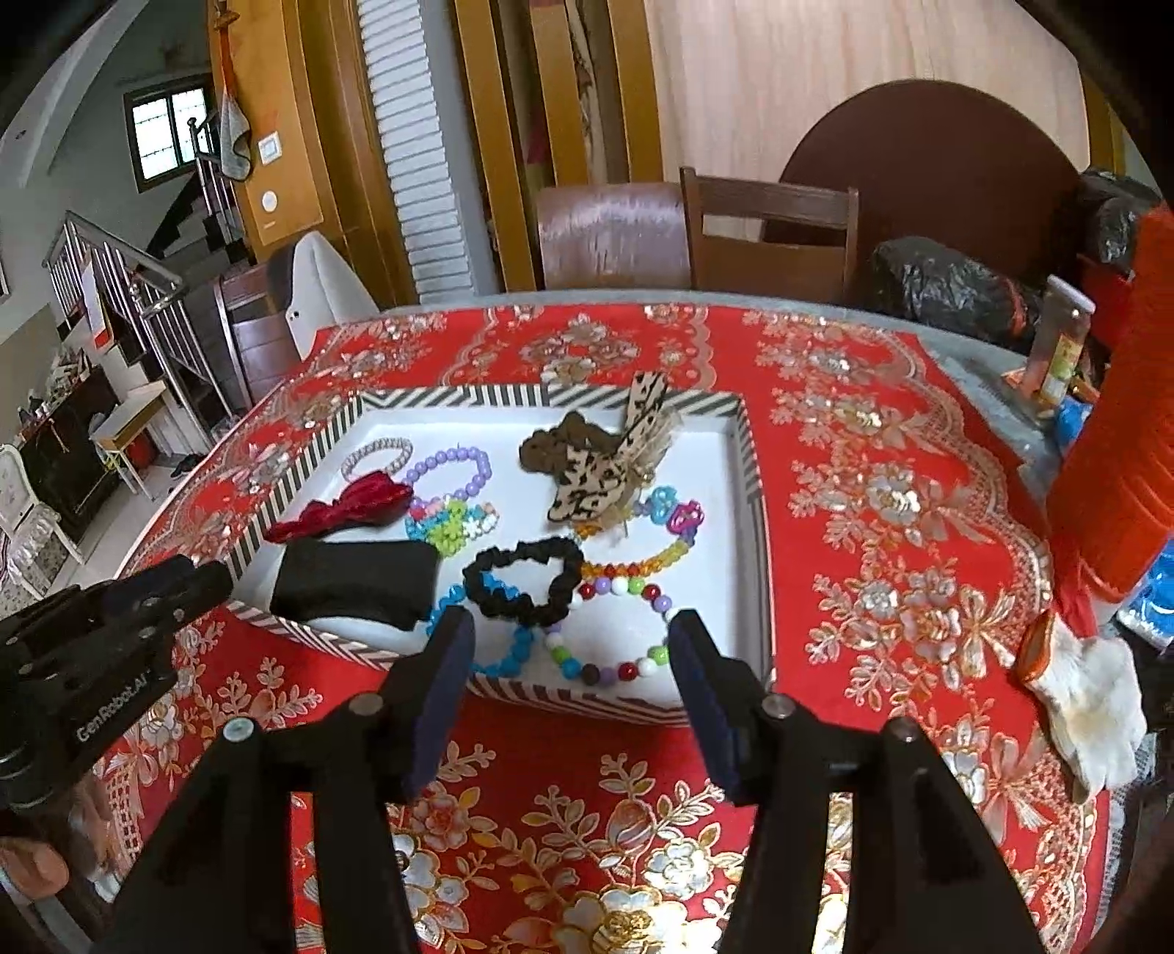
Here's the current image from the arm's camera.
**Can I get the width of the black scrunchie at pixel (x=495, y=604)? Give it in centimetres. Round it.**
6

**Checking: how far is the striped tray at pixel (x=711, y=465) from the white cloth at pixel (x=328, y=296)? Give it in centimetres. Round it.**
94

**Camera distance of the striped tray at pixel (x=711, y=465)? Give it in centimetres. Round it.**
30

**Distance of the black scrunchie at pixel (x=495, y=604) from the lens? Give it in centimetres. Round it.**
23

